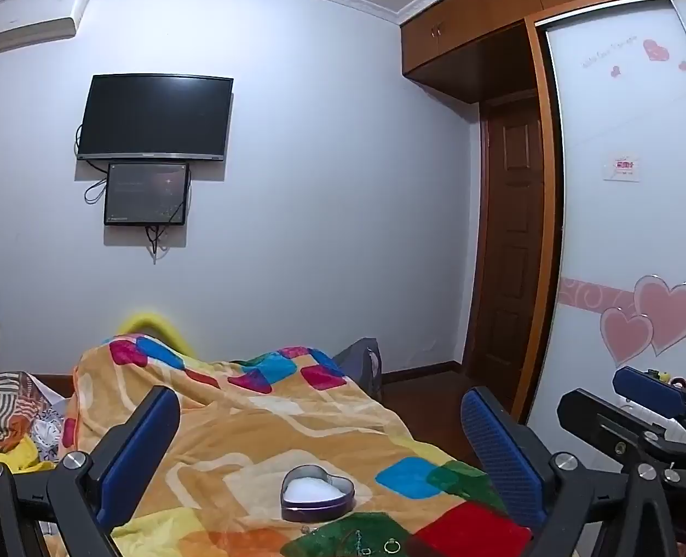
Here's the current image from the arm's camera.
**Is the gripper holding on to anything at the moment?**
No, the gripper fingers are open and holding nothing.

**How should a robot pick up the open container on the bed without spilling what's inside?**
Grip the sides gently and keep it level.

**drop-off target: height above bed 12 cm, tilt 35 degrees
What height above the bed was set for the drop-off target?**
The drop-off height was set to 12 cm above the bed.

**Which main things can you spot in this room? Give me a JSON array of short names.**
["wall-mounted screen", "smaller dark panel", "bed with colourful cover", "heart-shaped container", "brown door", "sliding door with pink hearts", "overhead wooden cabinet", "gripper fingers"]

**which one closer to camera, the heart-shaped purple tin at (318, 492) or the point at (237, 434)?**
The heart-shaped purple tin at (318, 492) and the point at (237, 434) differ in depth, and the closer of them is the heart-shaped purple tin.

